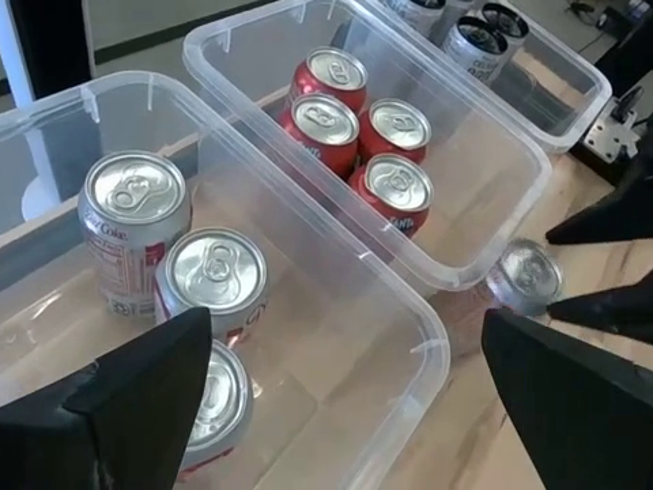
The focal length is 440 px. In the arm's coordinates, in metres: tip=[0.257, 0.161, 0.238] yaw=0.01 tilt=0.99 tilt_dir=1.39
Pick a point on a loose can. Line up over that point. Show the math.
Loose can: pixel (524, 276)
Where the gripper would land: (225, 474)
Error right in the image ≈ 0.184 m
Error up in the image ≈ 0.118 m
Image right, in the arm's axes = (cos(yaw), sin(yaw)) = (cos(0.01), sin(0.01)) = (1.000, 0.010)
Image up, in the arm's axes = (-sin(yaw), cos(yaw)) = (-0.010, 1.000)
Move = error right · image right + error up · image up = 0.184 · (1.000, 0.010) + 0.118 · (-0.010, 1.000) = (0.183, 0.120) m
New position = tip + move = (0.257, 0.161) + (0.183, 0.120) = (0.440, 0.281) m
Distance to move = √(0.183² + 0.120²) = 0.219 m
Lined up already (within 0.02 m)? 0.219 ≥ 0.02, so no
